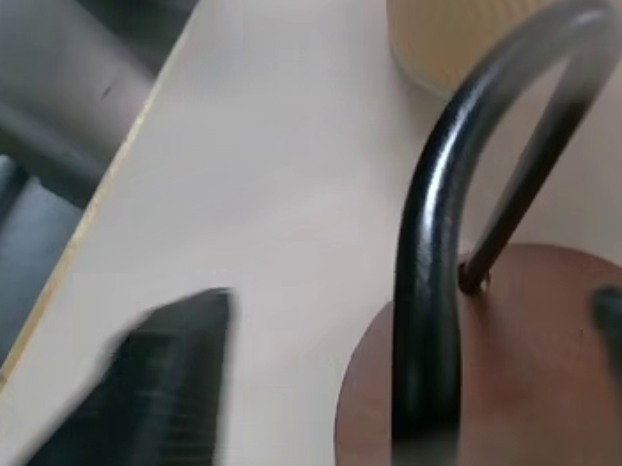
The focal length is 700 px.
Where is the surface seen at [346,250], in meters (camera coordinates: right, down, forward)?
(0.011, 0.005, 0.200)

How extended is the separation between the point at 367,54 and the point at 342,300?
83mm

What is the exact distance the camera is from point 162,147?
215 millimetres

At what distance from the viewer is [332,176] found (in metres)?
0.210

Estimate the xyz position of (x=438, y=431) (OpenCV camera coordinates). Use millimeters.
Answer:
(13, 21, 72)

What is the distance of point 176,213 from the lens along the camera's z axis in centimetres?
20.7

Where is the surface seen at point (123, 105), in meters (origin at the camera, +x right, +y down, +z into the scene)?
(-0.104, -0.071, 0.402)

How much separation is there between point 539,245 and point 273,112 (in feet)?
0.292

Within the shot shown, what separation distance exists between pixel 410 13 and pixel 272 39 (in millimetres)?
53

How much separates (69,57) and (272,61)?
182mm

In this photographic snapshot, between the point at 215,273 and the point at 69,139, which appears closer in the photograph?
the point at 215,273

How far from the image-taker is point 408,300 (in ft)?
0.237

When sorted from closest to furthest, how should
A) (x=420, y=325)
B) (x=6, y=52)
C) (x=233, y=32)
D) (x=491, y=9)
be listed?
(x=420, y=325), (x=491, y=9), (x=233, y=32), (x=6, y=52)

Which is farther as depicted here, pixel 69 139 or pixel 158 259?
pixel 69 139

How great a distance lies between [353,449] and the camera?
0.569 ft

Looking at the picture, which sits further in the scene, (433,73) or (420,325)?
(433,73)

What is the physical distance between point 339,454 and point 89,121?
0.907 feet

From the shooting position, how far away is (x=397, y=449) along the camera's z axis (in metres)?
0.077

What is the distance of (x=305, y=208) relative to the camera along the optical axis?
0.206m

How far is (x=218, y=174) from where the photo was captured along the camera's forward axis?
0.211 metres

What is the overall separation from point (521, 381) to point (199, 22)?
0.152 m

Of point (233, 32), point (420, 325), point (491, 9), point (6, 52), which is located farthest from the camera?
point (6, 52)

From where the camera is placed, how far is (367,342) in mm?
185
